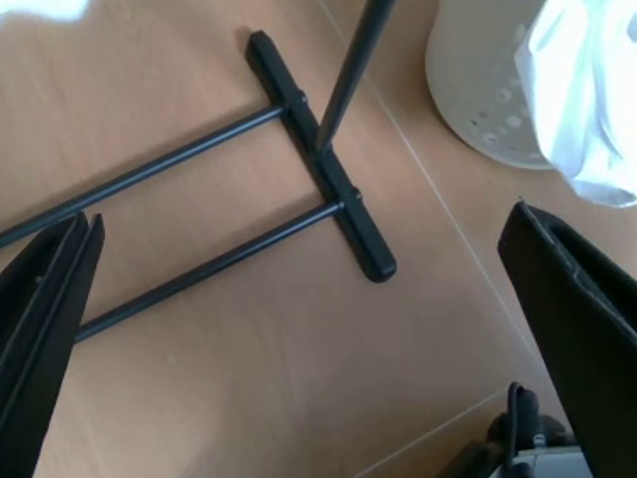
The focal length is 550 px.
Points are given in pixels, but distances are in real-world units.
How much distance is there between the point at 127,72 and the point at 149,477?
1.898 ft

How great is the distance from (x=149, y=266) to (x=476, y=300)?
1.523 feet

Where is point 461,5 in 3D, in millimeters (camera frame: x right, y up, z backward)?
(165, 272, -673)

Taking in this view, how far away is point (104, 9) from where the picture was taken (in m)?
0.830

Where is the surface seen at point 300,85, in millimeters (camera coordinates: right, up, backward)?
(-28, 232, -848)

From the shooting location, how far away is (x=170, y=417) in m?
0.720

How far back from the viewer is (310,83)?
850 millimetres

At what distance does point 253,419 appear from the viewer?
28.97 inches

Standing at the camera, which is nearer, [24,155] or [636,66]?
[636,66]

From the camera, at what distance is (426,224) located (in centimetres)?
82.9

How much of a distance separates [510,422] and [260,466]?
0.344m

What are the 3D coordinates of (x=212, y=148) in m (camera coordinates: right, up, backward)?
(-0.156, 0.133, -0.807)

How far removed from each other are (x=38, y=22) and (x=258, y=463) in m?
0.722

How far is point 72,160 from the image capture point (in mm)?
771

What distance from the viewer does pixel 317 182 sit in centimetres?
81.0

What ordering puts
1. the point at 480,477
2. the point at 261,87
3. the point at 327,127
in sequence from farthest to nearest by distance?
the point at 261,87 > the point at 327,127 > the point at 480,477

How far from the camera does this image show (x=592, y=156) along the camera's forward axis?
1.719 ft

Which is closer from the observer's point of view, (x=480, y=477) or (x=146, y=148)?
(x=480, y=477)

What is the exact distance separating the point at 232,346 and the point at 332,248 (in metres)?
0.198

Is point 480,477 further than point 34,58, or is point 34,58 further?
point 34,58

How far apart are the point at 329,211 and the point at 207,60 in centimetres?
30.0

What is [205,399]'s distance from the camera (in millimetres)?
732

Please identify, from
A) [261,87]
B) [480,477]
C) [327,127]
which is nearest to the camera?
[480,477]
